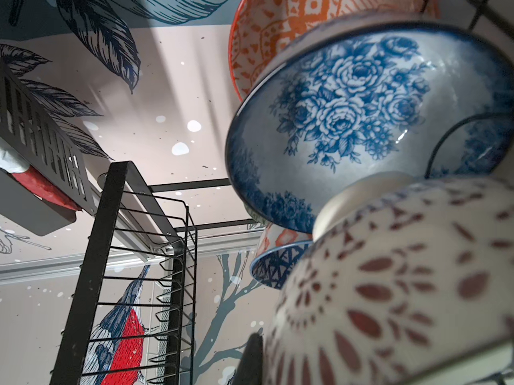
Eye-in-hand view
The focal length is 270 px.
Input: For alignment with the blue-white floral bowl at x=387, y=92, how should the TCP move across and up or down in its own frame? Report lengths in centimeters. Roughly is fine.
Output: Move the gripper 6cm right and 7cm up.
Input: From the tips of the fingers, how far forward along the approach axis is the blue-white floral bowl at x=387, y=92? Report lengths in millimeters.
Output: Around 86mm to go.
